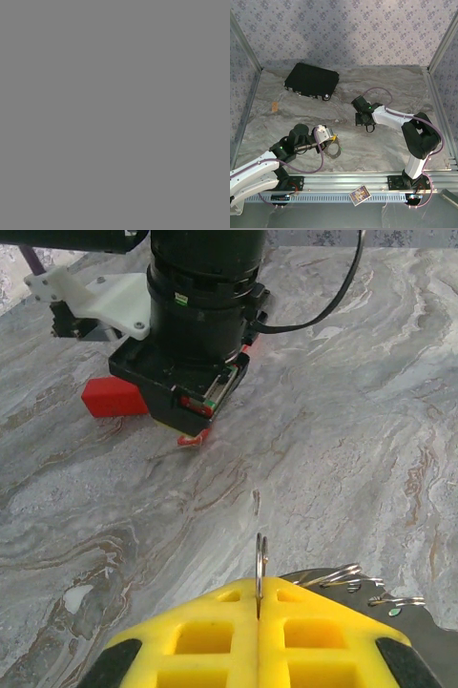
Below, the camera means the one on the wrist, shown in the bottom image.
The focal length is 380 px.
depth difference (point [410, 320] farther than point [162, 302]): 20.9cm
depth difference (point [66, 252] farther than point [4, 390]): 22.9cm
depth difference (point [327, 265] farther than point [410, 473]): 24.0cm
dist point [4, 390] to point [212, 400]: 36.7cm
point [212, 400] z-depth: 21.8cm
